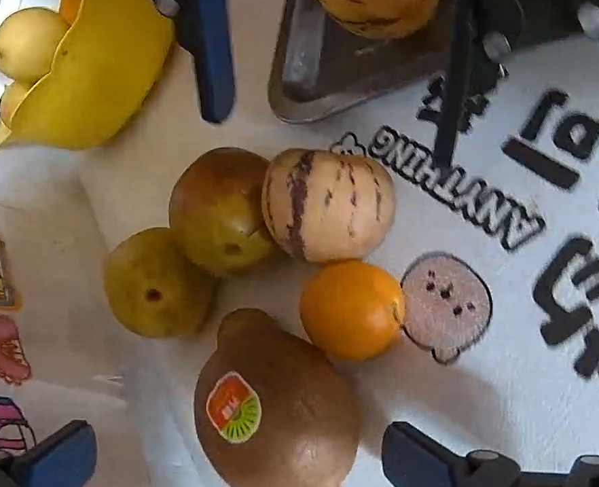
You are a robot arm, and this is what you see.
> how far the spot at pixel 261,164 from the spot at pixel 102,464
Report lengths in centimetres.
About 13.7 cm.
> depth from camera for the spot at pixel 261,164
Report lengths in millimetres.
209 mm or so.
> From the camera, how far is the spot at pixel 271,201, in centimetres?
Roughly 17.1 cm.
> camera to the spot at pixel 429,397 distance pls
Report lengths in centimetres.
About 15.3 cm.
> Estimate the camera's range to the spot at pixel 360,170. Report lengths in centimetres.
Around 16.5 cm.
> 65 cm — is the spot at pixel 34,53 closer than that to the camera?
Yes
